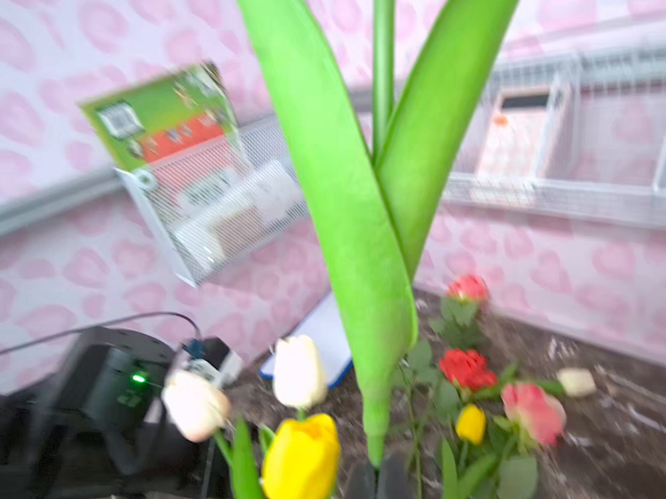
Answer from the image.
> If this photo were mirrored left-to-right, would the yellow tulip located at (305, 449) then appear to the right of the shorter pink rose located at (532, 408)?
yes
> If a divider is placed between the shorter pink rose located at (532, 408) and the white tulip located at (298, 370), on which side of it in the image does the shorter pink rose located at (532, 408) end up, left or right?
right
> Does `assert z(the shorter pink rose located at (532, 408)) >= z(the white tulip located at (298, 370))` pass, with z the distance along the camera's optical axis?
yes
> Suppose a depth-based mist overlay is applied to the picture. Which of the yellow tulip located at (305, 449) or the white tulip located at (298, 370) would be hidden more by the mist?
the white tulip
